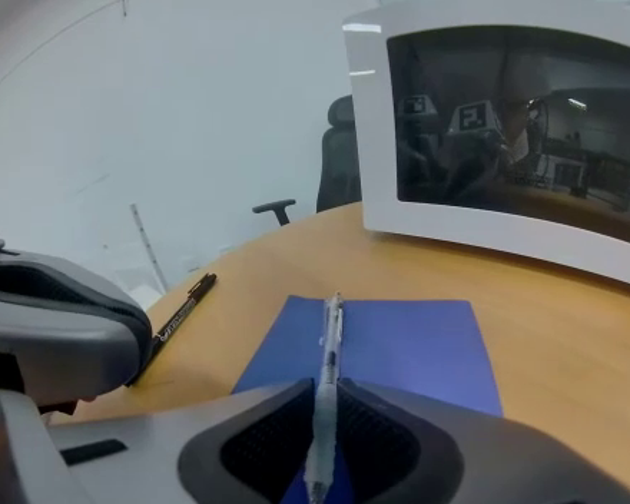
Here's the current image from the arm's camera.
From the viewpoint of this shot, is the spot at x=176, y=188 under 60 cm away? no
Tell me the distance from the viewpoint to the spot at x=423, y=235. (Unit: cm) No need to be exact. 22 cm
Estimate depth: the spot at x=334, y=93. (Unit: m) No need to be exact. 1.11 m
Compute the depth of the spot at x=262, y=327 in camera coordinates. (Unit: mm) 164 mm
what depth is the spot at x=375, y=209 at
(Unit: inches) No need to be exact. 10 in
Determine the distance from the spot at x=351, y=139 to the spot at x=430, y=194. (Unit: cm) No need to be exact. 99 cm
